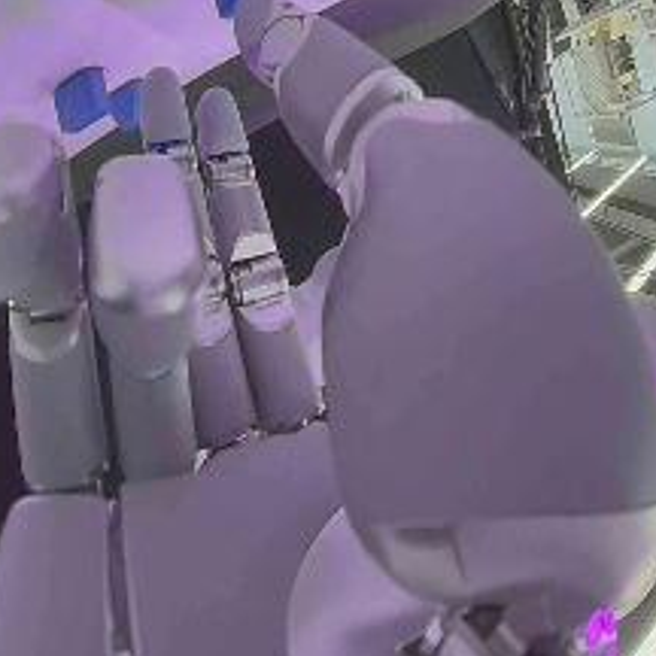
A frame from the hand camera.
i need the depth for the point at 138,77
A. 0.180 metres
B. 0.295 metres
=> A
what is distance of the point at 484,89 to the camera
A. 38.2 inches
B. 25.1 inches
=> B
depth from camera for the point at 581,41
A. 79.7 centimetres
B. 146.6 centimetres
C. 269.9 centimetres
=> C
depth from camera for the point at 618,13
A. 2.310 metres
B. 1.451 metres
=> A
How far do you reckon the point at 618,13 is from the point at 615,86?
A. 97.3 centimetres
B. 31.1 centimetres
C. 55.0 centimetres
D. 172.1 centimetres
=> C
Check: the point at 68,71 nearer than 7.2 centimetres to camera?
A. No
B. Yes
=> A
